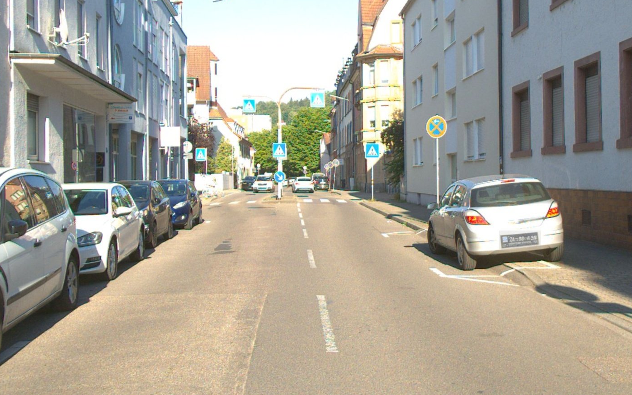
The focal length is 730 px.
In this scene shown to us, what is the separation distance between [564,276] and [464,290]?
1797mm

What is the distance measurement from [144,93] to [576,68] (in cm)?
2421

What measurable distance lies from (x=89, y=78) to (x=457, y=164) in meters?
13.3

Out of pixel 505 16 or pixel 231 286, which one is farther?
pixel 505 16

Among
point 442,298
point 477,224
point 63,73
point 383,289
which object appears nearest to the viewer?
point 442,298

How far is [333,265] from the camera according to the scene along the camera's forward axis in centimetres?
1288

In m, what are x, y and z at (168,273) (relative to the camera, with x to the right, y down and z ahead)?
(-2.43, 1.19, 12.24)

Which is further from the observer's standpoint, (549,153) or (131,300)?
(549,153)

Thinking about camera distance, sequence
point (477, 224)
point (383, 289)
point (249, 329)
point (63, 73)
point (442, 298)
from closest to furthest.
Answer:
1. point (249, 329)
2. point (442, 298)
3. point (383, 289)
4. point (477, 224)
5. point (63, 73)

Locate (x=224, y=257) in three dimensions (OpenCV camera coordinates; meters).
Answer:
(-1.73, 1.09, 14.10)

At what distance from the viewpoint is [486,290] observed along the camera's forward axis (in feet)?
32.6

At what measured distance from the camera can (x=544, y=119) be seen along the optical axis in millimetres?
17214

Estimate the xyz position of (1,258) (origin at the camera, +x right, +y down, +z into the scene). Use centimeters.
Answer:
(-265, 49, 632)

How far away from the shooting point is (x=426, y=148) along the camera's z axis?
33139 mm

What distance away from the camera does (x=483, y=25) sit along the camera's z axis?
2295cm

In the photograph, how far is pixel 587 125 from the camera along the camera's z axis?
15.1 meters

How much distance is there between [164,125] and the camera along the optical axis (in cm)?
3924

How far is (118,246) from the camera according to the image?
11.8 m

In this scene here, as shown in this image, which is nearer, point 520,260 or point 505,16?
point 520,260

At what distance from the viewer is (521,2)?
763 inches

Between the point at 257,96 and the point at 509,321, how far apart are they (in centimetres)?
4068

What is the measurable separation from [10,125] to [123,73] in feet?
43.3

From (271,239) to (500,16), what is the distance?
8.97 metres
